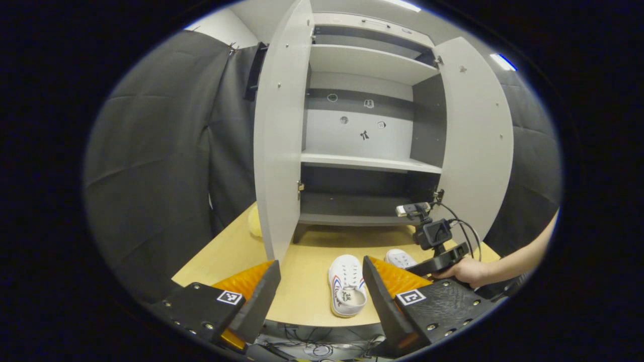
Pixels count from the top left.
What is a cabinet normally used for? It is used for storing things on shelves behind doors.
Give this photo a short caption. Gripper facing an open cabinet
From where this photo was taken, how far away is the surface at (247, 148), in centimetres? About 74.5 centimeters
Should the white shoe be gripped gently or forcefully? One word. Gently
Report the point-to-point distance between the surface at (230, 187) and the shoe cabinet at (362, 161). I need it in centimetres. About 69.5 centimeters
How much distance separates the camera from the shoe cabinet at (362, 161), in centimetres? About 43.3 centimeters
